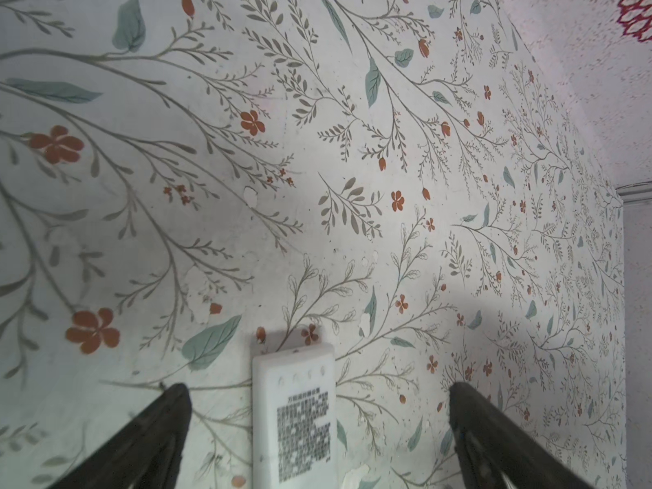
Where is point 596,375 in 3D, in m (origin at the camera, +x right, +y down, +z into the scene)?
(0.462, 0.209, 0.474)

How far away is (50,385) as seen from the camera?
11.0 cm

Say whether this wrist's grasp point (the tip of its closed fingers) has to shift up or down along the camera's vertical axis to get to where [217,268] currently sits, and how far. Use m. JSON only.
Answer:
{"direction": "up", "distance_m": 0.038}

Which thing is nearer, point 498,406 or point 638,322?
point 498,406

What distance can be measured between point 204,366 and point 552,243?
1.572ft

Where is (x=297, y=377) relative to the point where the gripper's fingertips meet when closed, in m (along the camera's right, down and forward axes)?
(-0.014, 0.019, 0.057)

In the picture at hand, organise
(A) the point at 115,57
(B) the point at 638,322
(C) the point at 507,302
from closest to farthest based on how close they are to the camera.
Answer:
(A) the point at 115,57 → (C) the point at 507,302 → (B) the point at 638,322

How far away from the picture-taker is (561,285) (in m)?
0.41

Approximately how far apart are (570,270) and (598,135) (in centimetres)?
32.9

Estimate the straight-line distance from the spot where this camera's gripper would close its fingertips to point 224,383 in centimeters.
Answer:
7.7

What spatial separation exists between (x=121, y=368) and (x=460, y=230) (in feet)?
0.93

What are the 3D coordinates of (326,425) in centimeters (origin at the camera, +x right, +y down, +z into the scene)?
(0.0, 9.8, 15.9)

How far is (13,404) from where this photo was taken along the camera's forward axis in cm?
10.4

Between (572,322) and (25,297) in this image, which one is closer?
(25,297)

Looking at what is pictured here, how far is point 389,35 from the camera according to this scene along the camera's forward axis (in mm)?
237

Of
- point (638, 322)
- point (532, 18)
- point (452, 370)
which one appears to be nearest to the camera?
point (452, 370)

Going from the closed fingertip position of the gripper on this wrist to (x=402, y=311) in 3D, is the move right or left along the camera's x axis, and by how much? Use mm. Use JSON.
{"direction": "right", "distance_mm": 63}

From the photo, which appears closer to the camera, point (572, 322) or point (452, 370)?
point (452, 370)

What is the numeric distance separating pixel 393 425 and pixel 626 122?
27.85 inches

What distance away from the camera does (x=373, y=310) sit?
20.7 centimetres

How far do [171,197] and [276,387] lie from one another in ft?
0.35

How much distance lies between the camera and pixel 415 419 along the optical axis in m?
0.23

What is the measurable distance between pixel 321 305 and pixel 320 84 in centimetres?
14.5

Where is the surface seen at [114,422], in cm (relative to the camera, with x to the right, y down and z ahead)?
(-9.3, 7.4, 12.0)

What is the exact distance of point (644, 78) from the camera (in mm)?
454

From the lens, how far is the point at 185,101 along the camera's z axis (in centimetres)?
14.4

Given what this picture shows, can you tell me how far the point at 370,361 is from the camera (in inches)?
7.97
